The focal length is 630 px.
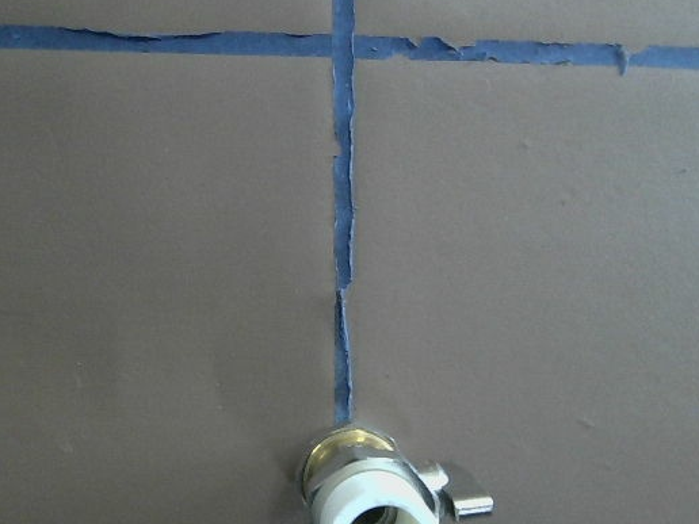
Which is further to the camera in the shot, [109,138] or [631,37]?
[631,37]

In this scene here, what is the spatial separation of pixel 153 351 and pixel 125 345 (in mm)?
12

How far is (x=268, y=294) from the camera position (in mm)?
266

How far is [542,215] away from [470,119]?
5.3 cm

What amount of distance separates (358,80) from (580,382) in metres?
0.164

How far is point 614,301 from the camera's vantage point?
0.281 metres

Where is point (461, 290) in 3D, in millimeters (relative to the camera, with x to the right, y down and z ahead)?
(49, 12, 275)

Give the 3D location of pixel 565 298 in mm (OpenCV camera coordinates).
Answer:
(96, 16, 279)

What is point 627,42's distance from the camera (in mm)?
289

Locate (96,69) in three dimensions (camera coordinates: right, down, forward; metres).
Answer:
(-0.105, -0.080, 0.265)

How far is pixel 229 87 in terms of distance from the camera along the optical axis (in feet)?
0.886

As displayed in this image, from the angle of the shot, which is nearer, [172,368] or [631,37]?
[172,368]

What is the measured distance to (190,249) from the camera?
0.264m

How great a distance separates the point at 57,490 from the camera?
0.830ft

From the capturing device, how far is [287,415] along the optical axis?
264 millimetres

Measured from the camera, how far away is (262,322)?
0.871ft

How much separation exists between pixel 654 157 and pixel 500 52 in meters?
0.085

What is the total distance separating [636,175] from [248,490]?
219mm

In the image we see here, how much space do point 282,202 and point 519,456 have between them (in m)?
0.151

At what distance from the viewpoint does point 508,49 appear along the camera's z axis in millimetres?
283
